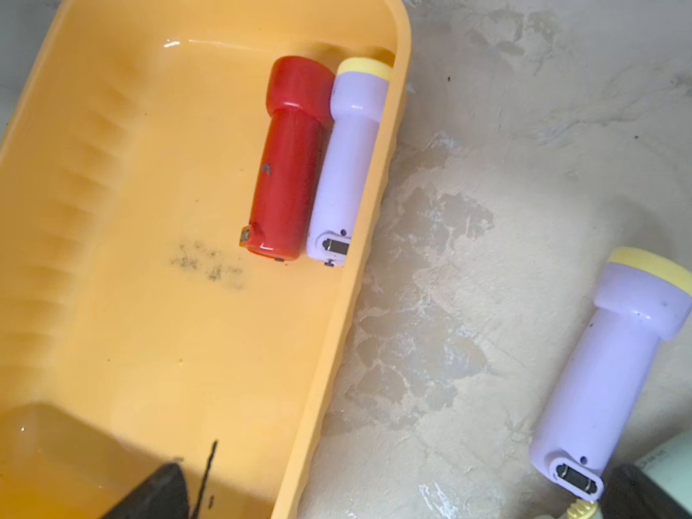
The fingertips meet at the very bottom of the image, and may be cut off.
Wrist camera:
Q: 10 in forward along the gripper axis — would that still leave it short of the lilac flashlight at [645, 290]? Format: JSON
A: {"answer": false}
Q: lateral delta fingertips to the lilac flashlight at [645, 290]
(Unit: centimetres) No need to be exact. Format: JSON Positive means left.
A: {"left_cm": -12}
